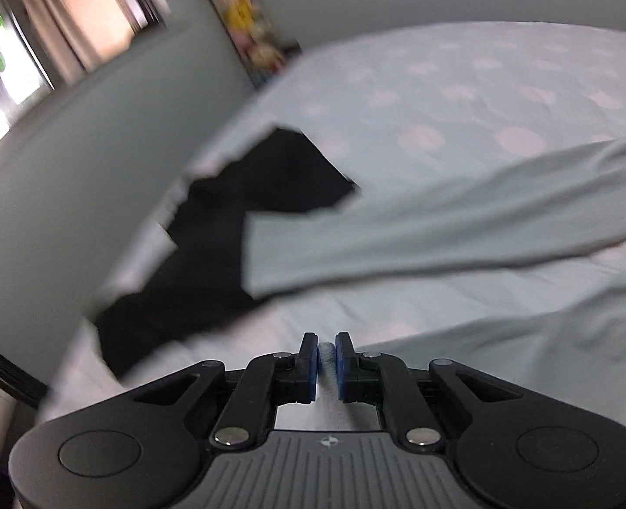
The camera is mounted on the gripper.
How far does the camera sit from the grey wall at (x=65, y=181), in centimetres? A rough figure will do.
Approximately 104 centimetres.
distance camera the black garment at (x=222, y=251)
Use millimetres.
I'd say 383 millimetres.
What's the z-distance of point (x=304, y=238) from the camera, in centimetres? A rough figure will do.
37 centimetres.
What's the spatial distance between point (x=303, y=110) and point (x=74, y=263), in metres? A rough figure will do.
Close to 1.14 metres.
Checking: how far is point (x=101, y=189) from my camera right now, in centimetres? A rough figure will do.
Roughly 120 centimetres from the viewpoint.
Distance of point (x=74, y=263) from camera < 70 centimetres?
No.
